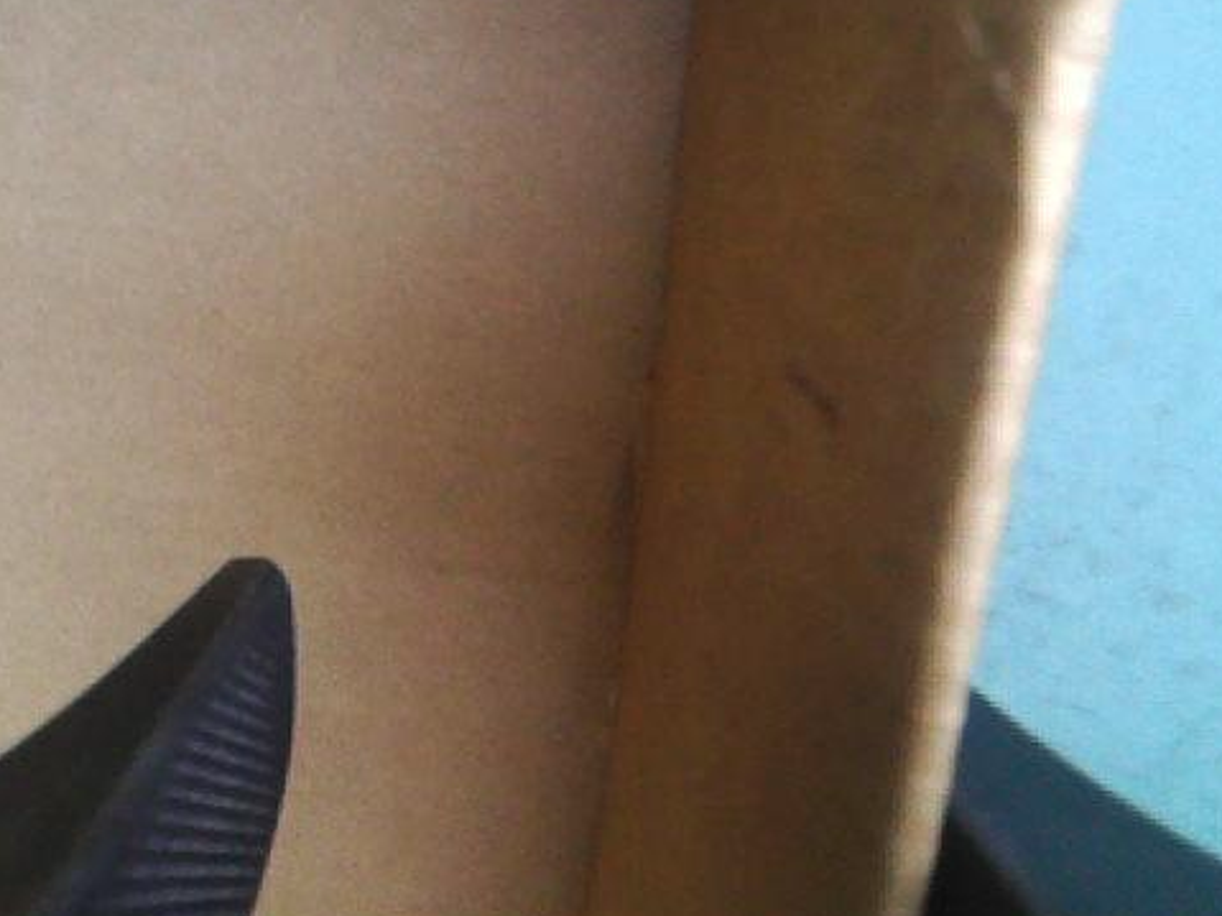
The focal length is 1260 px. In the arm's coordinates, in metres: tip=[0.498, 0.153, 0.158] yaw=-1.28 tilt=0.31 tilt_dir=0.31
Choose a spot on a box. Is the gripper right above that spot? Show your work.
Box: pixel (496, 200)
Spot straight below the gripper: (528, 512)
Gap right in the image ≈ -0.006 m
Gap up in the image ≈ 0.047 m
Image right, in the arm's axes = (cos(yaw), sin(yaw)) = (cos(-1.28), sin(-1.28)) = (0.287, -0.958)
Image up, in the arm's axes = (-sin(yaw), cos(yaw)) = (0.958, 0.287)
Move = gap right · image right + gap up · image up = -0.006 · (0.287, -0.958) + 0.047 · (0.958, 0.287) = (0.043, 0.019) m
New position = tip + move = (0.498, 0.153) + (0.043, 0.019) = (0.541, 0.172) m
Length of the move = √(0.043² + 0.019²) = 0.047 m
Lined up (within 0.02 m)? 0.047 ≥ 0.02, so no
